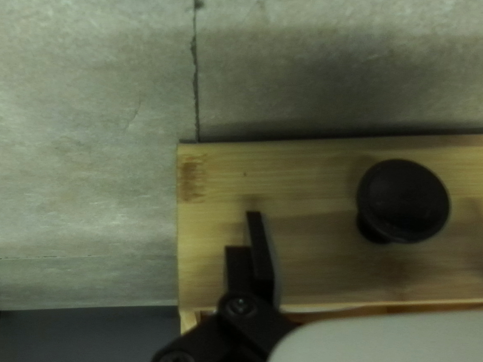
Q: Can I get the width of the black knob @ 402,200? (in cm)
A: 3.3 centimetres
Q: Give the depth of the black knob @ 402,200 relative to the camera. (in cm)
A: 15.8 centimetres
